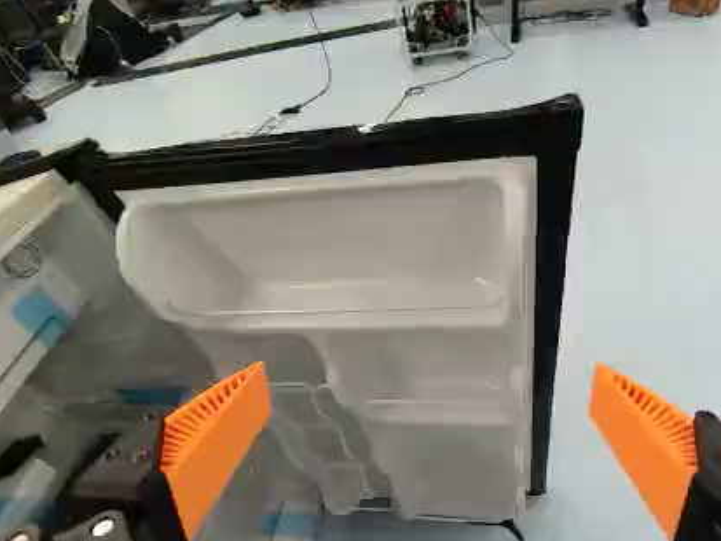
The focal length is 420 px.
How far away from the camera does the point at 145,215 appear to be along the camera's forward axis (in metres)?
0.442

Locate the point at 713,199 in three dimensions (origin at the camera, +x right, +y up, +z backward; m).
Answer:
(1.236, 0.252, -1.278)

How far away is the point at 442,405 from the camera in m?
0.532

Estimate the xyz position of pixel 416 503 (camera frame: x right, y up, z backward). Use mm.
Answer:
(103, -428, -745)

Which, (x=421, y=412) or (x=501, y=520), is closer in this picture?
(x=421, y=412)

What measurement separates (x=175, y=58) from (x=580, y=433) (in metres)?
5.195

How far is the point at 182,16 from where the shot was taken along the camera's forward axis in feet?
21.318

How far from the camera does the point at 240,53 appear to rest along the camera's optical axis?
4310mm

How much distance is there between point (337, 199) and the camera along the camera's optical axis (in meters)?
0.400

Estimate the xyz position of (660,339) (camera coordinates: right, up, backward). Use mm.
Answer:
(781, -180, -965)

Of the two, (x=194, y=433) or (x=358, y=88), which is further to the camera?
(x=358, y=88)

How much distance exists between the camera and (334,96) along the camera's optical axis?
2884mm

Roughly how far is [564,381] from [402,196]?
2.699 ft

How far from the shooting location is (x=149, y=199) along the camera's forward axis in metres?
0.439

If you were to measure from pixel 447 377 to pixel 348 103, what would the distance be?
2.527 m

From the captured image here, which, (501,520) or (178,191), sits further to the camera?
(501,520)

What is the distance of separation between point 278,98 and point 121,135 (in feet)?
3.666

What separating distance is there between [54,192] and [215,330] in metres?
0.192

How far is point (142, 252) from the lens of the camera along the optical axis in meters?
0.437

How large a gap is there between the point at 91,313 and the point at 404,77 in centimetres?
276.4

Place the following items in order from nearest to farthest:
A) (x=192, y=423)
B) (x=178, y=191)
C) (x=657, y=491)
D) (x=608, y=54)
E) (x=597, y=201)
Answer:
(x=657, y=491) → (x=192, y=423) → (x=178, y=191) → (x=597, y=201) → (x=608, y=54)

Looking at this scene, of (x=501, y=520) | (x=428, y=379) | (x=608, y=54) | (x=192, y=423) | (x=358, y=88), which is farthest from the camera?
(x=358, y=88)

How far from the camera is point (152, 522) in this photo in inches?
4.69
